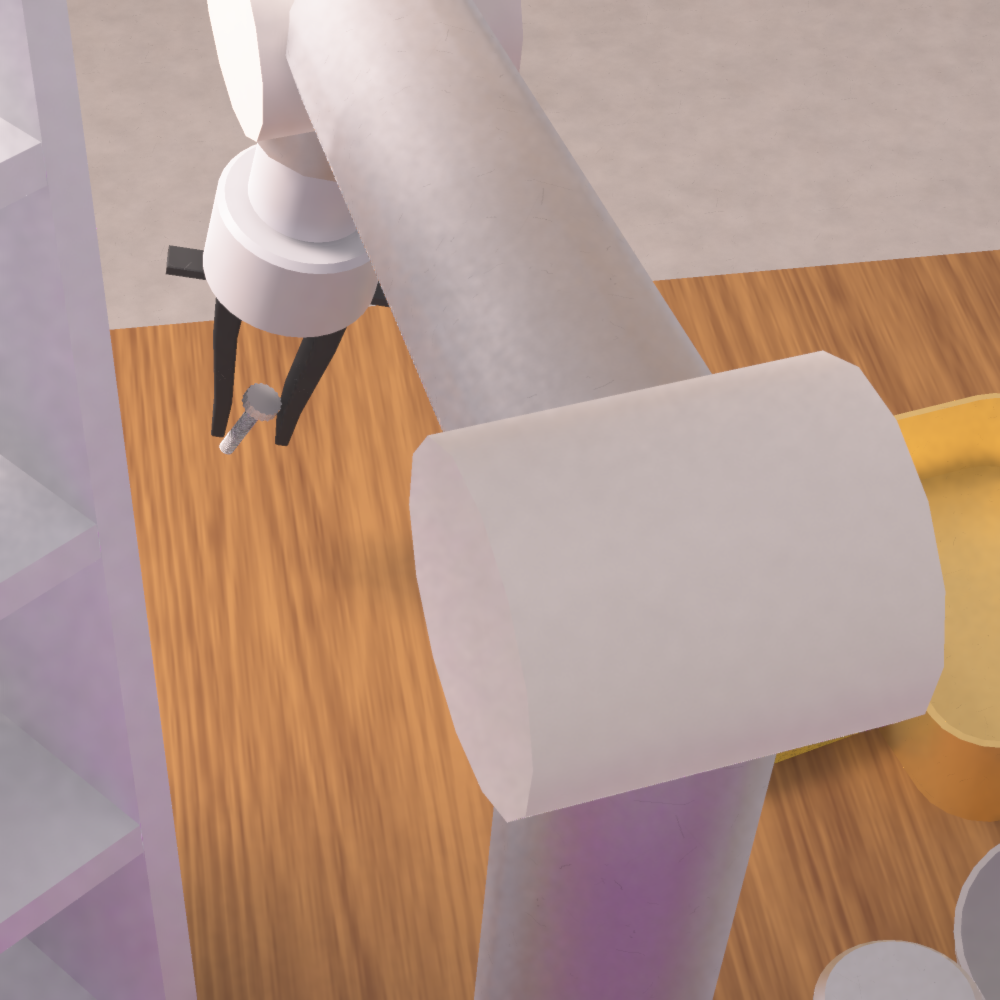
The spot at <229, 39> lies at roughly 102.9 centimetres from the camera.
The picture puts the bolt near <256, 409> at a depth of 123.4 centimetres.
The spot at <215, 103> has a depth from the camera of 297.4 centimetres.
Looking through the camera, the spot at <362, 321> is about 149.1 centimetres away.
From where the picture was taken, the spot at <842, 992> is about 96.5 centimetres away.
